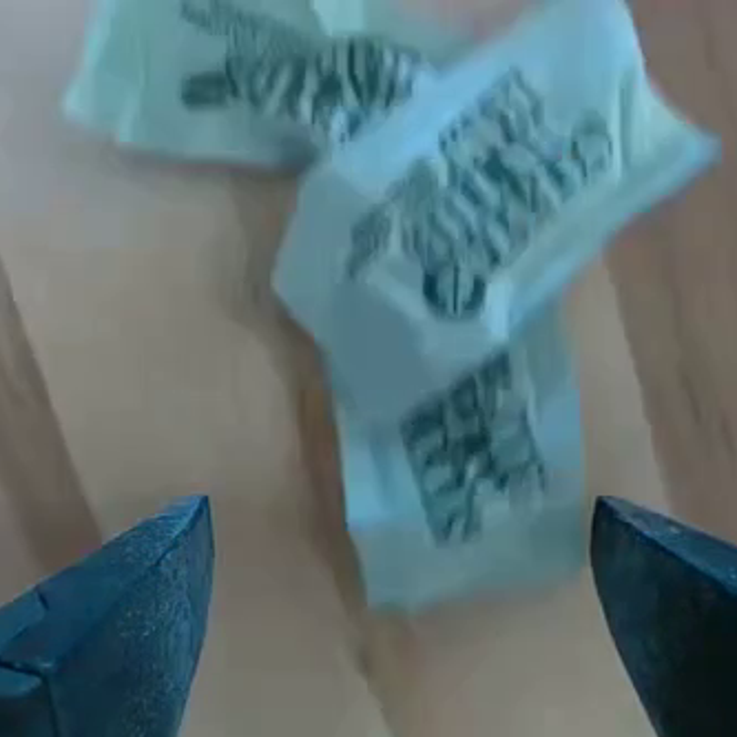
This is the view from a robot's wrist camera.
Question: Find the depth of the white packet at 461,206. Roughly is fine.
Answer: 10 cm

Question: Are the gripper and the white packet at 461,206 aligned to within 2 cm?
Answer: No

